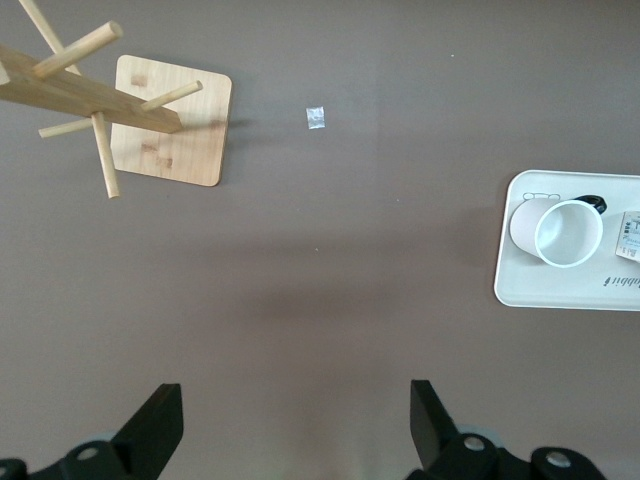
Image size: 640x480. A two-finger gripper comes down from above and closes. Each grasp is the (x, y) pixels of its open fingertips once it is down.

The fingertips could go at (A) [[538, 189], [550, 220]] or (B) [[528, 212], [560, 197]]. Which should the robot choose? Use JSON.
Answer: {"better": "A", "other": "finger_hits_object"}

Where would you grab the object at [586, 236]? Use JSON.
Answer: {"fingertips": [[550, 183], [550, 221]]}

